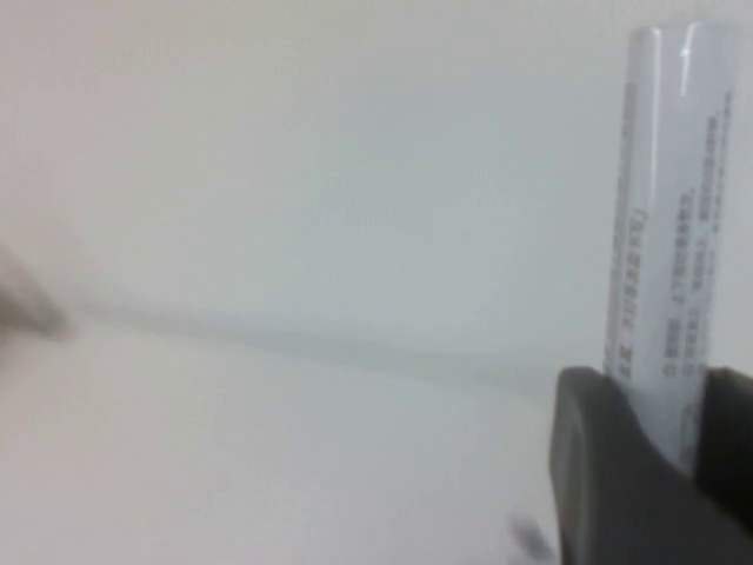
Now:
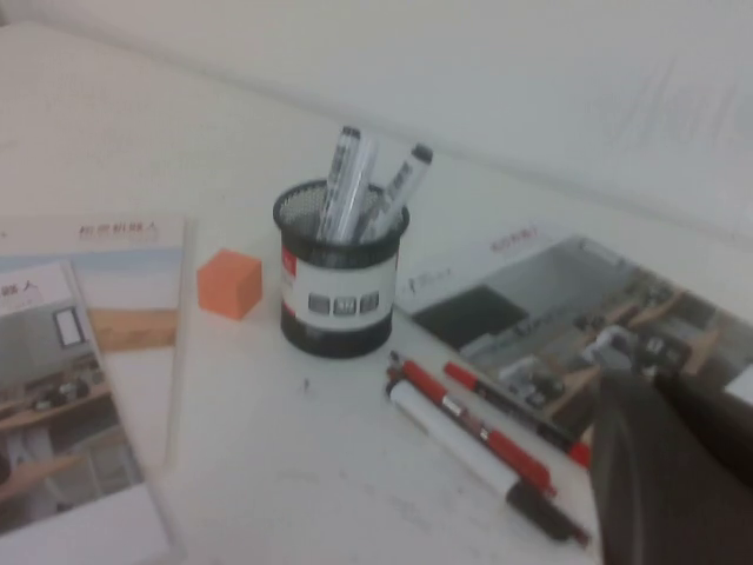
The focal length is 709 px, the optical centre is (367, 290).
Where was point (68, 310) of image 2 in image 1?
out of view
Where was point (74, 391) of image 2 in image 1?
out of view
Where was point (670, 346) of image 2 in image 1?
out of view
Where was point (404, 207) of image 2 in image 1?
out of view
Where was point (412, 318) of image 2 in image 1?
out of view
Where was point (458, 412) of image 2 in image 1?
out of view
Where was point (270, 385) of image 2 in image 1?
out of view
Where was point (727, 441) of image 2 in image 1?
on the gripper
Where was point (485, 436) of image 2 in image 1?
out of view
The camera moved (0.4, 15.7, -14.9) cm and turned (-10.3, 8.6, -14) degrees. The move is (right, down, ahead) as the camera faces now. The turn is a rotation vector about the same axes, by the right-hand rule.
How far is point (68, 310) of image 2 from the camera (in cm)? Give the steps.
In image 1: out of view, so can't triangulate
Depth by eye ≈ 54.3 cm
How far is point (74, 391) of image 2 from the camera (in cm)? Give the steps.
In image 1: out of view, so can't triangulate
Depth by eye ≈ 47.2 cm
